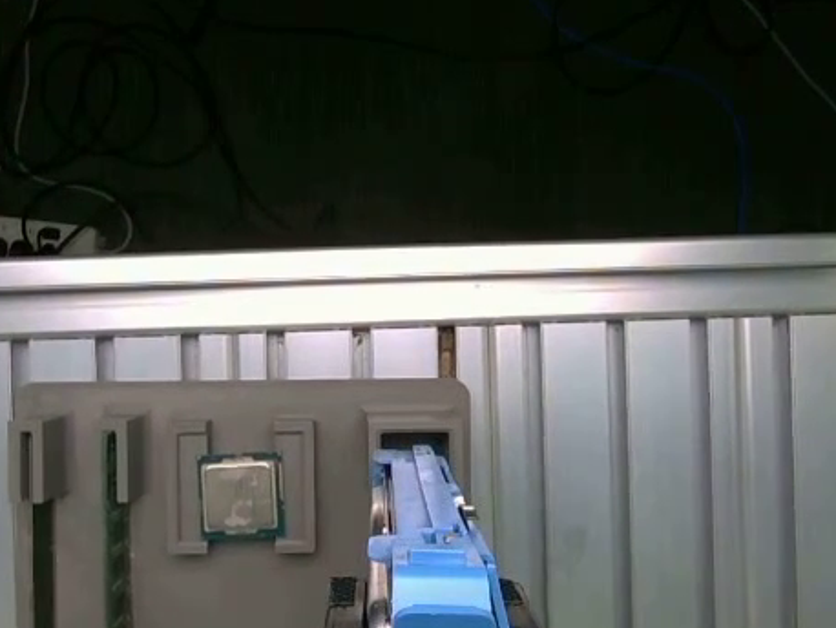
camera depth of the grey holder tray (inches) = 13
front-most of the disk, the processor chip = disk
